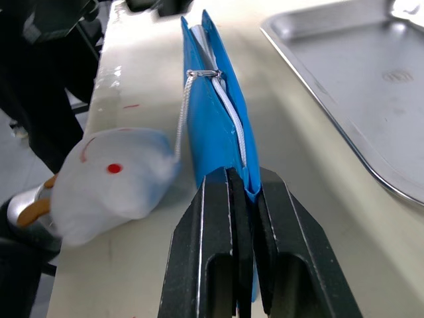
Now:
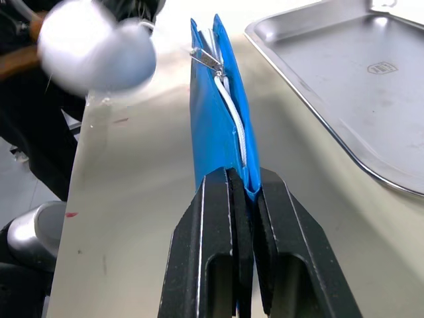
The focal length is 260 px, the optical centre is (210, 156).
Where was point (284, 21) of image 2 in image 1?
[301, 19]
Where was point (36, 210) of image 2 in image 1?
[37, 188]
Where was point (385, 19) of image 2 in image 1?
[404, 25]
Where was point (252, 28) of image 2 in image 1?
[269, 23]
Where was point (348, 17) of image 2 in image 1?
[366, 20]
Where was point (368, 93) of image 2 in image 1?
[381, 100]
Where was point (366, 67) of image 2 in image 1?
[381, 74]
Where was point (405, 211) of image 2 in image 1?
[411, 222]
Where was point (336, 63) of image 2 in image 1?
[351, 67]
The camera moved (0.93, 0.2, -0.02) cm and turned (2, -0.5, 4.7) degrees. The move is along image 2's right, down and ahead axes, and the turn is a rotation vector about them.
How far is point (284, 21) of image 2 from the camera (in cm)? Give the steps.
Match in image 1: (301, 19)
Lens distortion: small
With the camera's turn undone = (301, 19) rotated by (-2, 0.5, -4.7) degrees = (291, 23)
Parallax in x = 291 - 284 = 7 px, too small to triangulate
Estimated depth: about 31.7 cm
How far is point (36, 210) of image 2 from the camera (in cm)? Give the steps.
Match in image 1: (37, 188)
Lens distortion: small
With the camera's turn undone = (37, 188) rotated by (-2, 0.5, -4.7) degrees = (43, 211)
Parallax in x = 43 - 36 = 7 px, too small to triangulate
Estimated depth: about 34.9 cm
